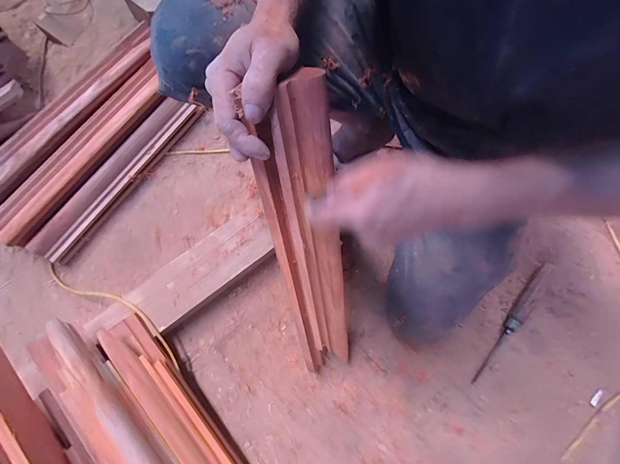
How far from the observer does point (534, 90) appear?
0.804ft

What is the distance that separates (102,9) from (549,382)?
1356 mm

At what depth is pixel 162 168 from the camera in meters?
0.744

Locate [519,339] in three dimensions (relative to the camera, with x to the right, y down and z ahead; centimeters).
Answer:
(41.8, 21.4, 67.9)

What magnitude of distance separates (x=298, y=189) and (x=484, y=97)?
19.2cm

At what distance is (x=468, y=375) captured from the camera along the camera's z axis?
2.156ft

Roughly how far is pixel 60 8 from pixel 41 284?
2.329 ft

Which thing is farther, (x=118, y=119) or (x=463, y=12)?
(x=118, y=119)

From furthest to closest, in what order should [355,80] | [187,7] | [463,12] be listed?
[355,80] > [187,7] > [463,12]

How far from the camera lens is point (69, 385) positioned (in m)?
0.497

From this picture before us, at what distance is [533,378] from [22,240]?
3.347 ft

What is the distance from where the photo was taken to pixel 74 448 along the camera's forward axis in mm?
507

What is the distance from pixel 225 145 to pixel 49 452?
2.002 ft

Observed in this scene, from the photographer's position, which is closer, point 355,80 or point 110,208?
point 355,80

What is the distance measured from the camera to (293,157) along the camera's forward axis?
315 mm

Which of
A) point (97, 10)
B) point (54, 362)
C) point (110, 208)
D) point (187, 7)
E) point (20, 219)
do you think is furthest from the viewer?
point (97, 10)

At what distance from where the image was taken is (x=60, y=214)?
649 mm

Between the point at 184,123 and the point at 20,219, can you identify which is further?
the point at 184,123

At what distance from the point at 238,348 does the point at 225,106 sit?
526 millimetres

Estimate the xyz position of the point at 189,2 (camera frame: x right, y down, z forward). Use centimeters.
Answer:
(-12.4, -23.7, 32.6)

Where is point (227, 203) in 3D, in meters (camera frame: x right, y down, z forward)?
(-0.186, -0.066, 0.735)

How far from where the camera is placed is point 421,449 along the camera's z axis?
633mm

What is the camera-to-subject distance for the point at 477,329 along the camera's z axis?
2.233 ft
